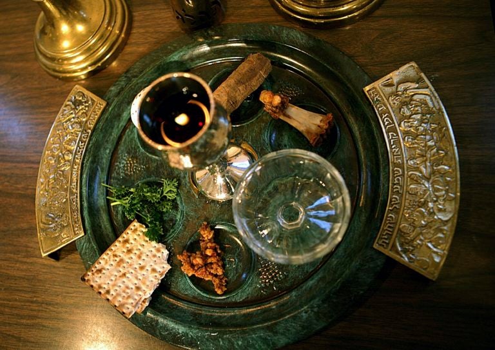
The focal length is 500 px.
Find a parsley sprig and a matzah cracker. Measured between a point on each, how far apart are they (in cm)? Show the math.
Parsley sprig: at (146, 204), depth ≈ 49.6 cm
Matzah cracker: at (129, 270), depth ≈ 48.4 cm
Gap in the image plane ≈ 6.6 cm
Depth gap = 49.6 - 48.4 = 1.2 cm
Straight-line distance = √(gap in the image plane² + depth gap²) = √(6.6² + 1.2²) = 6.7 cm
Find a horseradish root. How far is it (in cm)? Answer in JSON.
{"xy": [242, 82], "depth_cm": 49.0}
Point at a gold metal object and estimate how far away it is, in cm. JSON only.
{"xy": [416, 170], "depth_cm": 46.3}
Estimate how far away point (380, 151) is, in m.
0.472
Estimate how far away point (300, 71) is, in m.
0.506
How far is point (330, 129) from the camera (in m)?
0.483
